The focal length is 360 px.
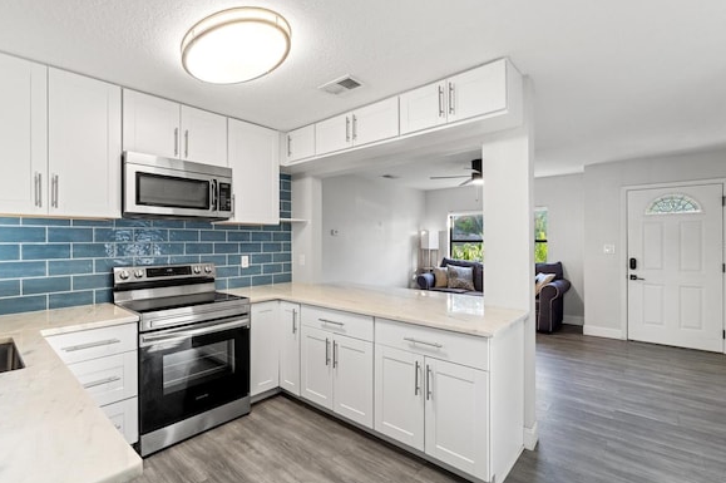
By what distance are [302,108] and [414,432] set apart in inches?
95.6

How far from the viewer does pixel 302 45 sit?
1956 millimetres

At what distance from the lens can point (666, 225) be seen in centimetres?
459

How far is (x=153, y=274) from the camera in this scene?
273 cm

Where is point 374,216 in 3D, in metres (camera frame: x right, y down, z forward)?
(0.20, -0.44, 6.38)

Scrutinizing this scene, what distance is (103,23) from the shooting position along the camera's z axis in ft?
5.74

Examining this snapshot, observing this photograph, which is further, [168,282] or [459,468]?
[168,282]

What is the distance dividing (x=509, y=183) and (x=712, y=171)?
3.79 meters

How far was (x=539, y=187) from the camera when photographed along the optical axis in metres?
6.16

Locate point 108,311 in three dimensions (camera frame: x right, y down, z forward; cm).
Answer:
(-162, 45, 229)

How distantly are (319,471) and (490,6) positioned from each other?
259cm

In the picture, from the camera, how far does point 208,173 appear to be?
9.13 feet

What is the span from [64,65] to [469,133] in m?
2.53

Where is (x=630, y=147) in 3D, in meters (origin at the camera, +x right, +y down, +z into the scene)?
(3.11, -1.09, 4.18)

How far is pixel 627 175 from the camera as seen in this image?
4829 mm

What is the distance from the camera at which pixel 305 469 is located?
210cm

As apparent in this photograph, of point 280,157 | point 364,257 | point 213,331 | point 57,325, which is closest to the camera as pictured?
point 57,325

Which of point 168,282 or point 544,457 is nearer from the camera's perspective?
point 544,457

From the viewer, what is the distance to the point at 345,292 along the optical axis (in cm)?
308

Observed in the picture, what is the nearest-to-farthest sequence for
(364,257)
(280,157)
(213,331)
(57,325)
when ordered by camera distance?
1. (57,325)
2. (213,331)
3. (280,157)
4. (364,257)

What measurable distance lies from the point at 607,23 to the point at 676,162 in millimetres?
3874

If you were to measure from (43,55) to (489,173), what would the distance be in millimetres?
2766

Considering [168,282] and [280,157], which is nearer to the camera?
[168,282]
